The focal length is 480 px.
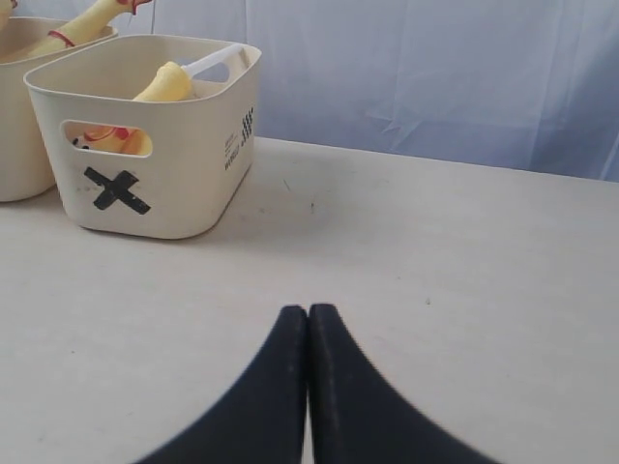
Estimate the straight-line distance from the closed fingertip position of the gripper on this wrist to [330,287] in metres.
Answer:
0.300

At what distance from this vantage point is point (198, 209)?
0.455 m

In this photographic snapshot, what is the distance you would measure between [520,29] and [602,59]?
0.120 m

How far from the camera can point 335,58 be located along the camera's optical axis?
0.761 meters

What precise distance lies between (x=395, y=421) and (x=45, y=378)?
1.075ft

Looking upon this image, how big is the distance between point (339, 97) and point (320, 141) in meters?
0.086

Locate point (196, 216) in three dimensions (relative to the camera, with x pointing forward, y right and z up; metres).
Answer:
(0.456, -0.106, -0.004)

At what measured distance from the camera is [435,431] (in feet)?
0.216

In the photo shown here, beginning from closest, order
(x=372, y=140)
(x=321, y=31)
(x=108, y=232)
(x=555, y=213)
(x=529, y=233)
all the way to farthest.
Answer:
(x=108, y=232) → (x=529, y=233) → (x=555, y=213) → (x=321, y=31) → (x=372, y=140)

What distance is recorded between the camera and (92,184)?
432 mm

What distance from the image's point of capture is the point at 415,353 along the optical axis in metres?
0.359

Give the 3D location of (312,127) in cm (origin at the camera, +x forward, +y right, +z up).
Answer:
(82.3, 0.8, 14.7)

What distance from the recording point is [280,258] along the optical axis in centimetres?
45.0

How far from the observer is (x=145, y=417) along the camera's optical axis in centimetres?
30.3

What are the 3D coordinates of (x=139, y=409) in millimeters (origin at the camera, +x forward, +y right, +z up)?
(308, -108, -126)

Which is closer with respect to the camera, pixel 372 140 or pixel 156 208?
pixel 156 208

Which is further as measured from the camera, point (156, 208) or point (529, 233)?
point (529, 233)

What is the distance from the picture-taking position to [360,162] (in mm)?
638

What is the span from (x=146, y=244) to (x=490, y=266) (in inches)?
12.95

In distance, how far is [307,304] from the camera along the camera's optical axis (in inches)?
15.67

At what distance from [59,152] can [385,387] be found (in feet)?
1.370

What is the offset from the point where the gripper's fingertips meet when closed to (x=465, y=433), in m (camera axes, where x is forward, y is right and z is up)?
(0.185, 0.101, -0.109)

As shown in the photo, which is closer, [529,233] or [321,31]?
[529,233]

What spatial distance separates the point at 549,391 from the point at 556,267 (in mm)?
161

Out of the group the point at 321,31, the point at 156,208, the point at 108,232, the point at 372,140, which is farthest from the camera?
the point at 372,140

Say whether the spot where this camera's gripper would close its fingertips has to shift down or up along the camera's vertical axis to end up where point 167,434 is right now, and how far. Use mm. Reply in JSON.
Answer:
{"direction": "down", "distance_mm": 104}

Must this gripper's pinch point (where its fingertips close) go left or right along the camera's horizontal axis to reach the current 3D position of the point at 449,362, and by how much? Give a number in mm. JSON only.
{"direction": "right", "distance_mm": 105}
